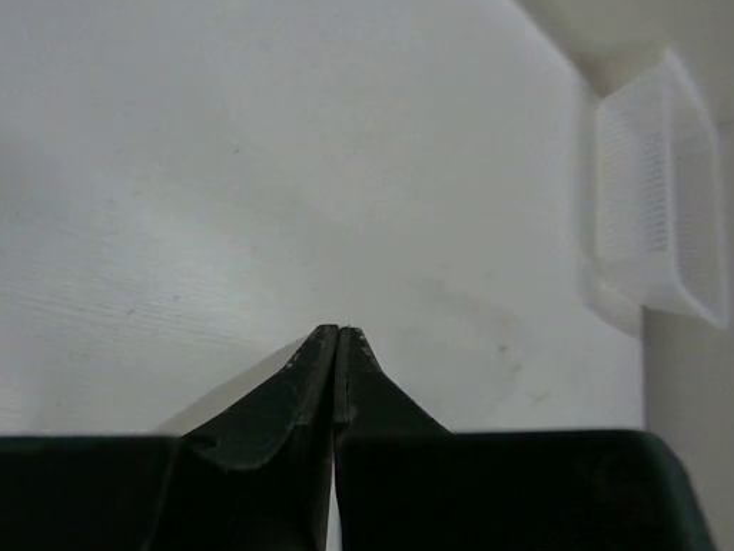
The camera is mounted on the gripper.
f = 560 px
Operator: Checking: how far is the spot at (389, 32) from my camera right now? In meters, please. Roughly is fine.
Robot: 0.50 m
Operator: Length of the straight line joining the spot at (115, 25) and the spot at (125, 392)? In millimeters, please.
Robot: 211 mm
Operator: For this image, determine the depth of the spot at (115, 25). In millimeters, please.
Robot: 320 mm
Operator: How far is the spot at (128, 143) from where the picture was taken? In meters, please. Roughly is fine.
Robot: 0.32 m
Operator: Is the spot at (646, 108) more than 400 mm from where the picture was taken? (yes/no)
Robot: yes
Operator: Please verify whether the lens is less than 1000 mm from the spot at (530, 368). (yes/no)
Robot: yes
